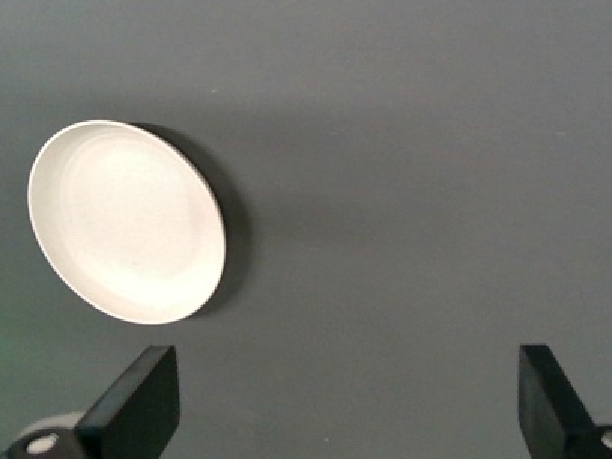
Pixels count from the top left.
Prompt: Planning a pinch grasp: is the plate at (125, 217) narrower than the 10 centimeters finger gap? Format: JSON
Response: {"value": false}

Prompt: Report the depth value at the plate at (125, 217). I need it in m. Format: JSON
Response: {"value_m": 0.540}

